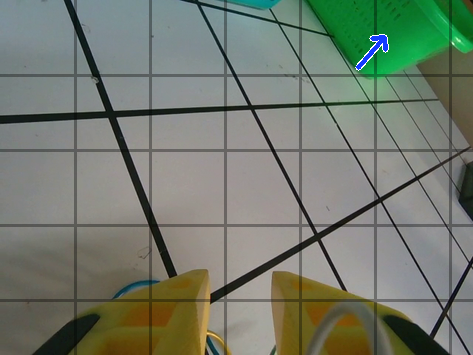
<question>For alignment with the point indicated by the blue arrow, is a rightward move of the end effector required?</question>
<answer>yes</answer>
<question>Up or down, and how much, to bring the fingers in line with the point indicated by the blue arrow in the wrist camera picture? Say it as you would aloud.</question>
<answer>up: seven centimetres</answer>
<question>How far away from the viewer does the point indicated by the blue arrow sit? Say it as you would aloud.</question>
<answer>thirty-one centimetres</answer>
